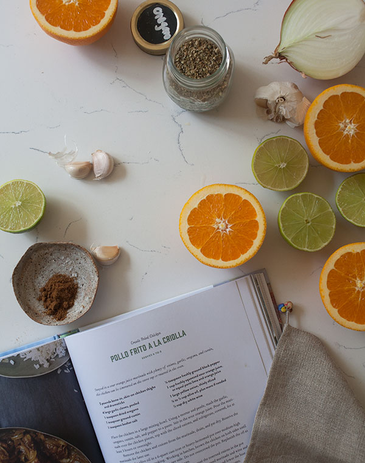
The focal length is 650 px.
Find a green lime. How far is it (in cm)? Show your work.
Position in the image: (306, 221)
Edge pixels: (287, 198), (325, 244)
Size in pixels = √((325 - 287)² + (244 - 198)²) = 60 px
Physical size ≈ 5.5 cm
Distance from the camera = focal length · physical size / size in pixels = 650 · 5.5 / 60 = 59.6 cm
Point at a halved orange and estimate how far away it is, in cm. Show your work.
Position in the image: (222, 225)
Edge pixels: (180, 219), (265, 232)
Size in pixels = √((265 - 180)² + (232 - 219)²) = 86 px
Physical size ≈ 7.5 cm
Distance from the camera = focal length · physical size / size in pixels = 650 · 7.5 / 86 = 56.7 cm
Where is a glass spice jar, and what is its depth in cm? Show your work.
Position in the image: (199, 86)
Edge pixels: (196, 110), (201, 25)
Size in pixels = √((201 - 196)² + (110 - 25)²) = 85 px
Physical size ≈ 7.5 cm
Distance from the camera = focal length · physical size / size in pixels = 650 · 7.5 / 85 = 57.4 cm
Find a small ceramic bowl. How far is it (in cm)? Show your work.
Position in the image: (48, 267)
Edge pixels: (14, 289), (97, 268)
Size in pixels = √((97 - 14)² + (289 - 268)²) = 86 px
Physical size ≈ 7.7 cm
Distance from the camera = focal length · physical size / size in pixels = 650 · 7.7 / 86 = 58.2 cm
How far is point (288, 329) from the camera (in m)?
0.59
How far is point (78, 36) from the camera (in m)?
0.57
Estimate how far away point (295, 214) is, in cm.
58.2
